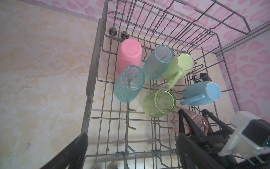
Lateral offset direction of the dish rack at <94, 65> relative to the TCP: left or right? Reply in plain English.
Confirmed: left.
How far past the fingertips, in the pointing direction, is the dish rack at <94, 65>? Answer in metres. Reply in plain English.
Approximately 0.077m.
